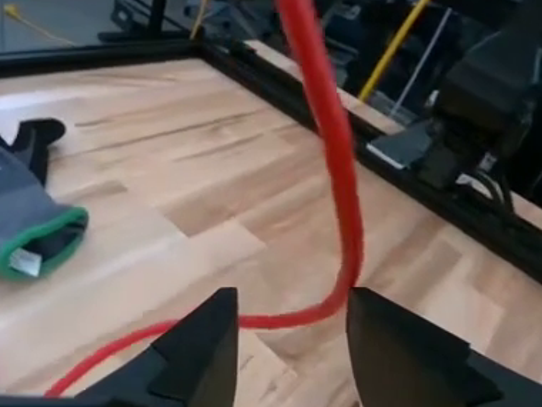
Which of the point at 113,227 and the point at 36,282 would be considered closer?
the point at 36,282

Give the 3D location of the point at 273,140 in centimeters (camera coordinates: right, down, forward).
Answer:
(0.1, -7.2, 54.3)

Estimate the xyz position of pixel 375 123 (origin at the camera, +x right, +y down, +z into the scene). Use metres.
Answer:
(0.145, -0.111, 0.666)

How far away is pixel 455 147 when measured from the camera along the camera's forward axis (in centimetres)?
50.6

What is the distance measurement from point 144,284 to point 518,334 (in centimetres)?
31.8

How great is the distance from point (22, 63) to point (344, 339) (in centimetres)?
41.8

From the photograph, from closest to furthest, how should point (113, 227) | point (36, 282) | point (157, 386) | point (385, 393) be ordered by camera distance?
point (157, 386), point (385, 393), point (36, 282), point (113, 227)

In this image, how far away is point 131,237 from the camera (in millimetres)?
337

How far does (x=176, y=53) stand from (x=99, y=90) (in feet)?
0.577

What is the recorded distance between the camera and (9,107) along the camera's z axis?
0.418m

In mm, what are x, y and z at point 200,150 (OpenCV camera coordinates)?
(-73, -53, 471)

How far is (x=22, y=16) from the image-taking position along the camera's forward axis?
104.87 inches

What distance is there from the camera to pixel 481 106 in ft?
1.508

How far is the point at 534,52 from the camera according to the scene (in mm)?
437

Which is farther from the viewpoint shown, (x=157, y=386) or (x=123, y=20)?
(x=123, y=20)

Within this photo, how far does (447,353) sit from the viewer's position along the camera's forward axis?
0.231 feet

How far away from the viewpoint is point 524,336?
405mm

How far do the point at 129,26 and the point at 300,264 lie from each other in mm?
3073

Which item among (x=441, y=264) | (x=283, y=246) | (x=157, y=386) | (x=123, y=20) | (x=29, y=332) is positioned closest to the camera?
(x=157, y=386)

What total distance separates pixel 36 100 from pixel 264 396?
35.8cm

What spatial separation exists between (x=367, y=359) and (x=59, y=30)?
306.6 cm

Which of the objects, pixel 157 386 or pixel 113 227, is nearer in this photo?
pixel 157 386

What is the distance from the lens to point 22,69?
47.0 cm
